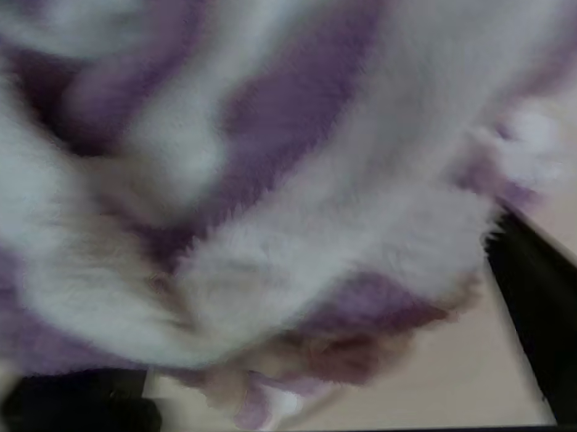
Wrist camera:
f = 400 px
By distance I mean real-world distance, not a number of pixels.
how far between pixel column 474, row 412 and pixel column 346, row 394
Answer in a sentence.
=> Taking depth into account, pixel column 474, row 412 and pixel column 346, row 394 are 2.4 inches apart.
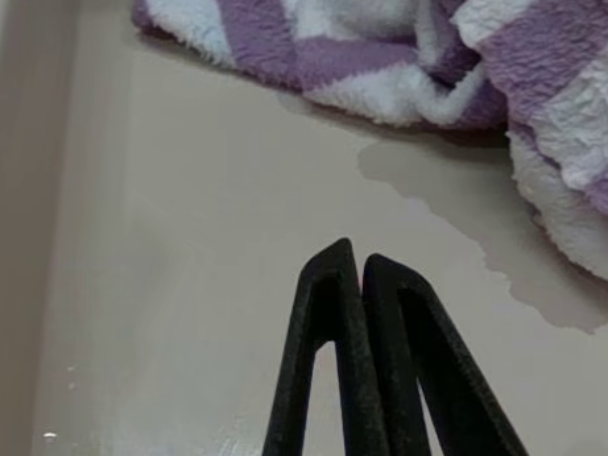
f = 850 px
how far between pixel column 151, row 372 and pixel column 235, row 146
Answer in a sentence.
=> Taking depth into account, pixel column 151, row 372 and pixel column 235, row 146 are 3.6 inches apart.
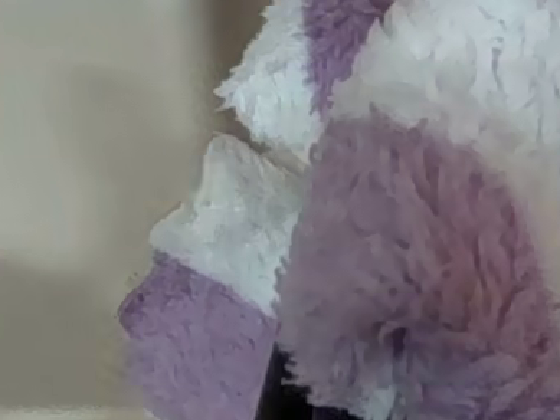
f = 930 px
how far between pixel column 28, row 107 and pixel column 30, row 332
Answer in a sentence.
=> Taking depth into account, pixel column 28, row 107 and pixel column 30, row 332 are 4.0 inches apart.
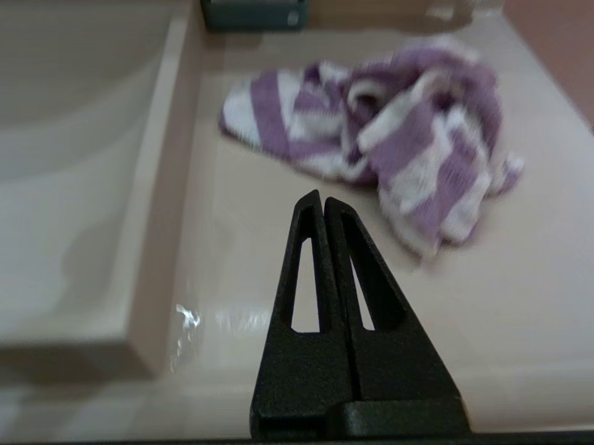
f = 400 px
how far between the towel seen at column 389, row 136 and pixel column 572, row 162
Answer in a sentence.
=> Taking depth into account, the towel seen at column 389, row 136 and pixel column 572, row 162 are 7.3 inches apart.
